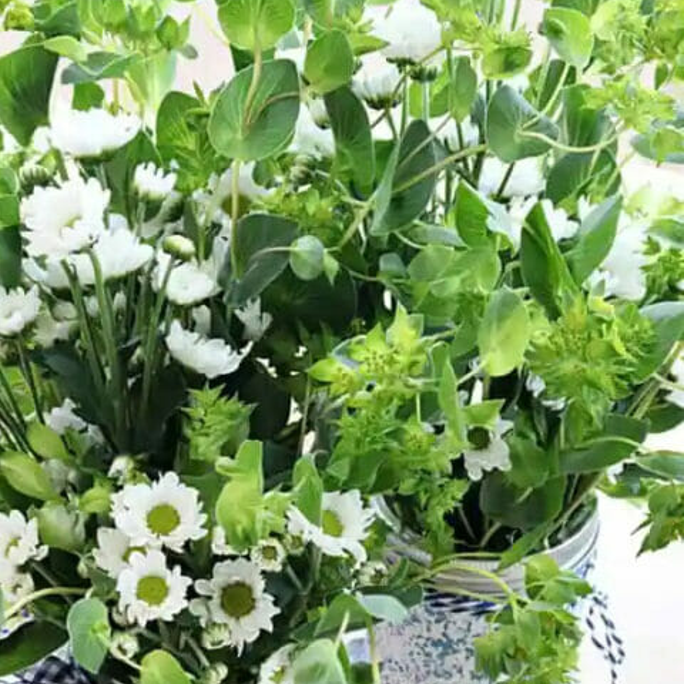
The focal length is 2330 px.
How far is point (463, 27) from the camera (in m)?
0.853
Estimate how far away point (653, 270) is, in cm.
97.2
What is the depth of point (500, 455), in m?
0.956
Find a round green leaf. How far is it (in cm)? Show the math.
Position in the image: (257, 111)
Edge pixels: (225, 156), (291, 61)
Size in pixels = sqrt((291 - 225)^2 + (156 - 61)^2) = 116 px
Physical size: about 4.2 cm
Depth = focal length * physical size / size in pixels = 2330 * 4.2 / 116 = 84.4 cm
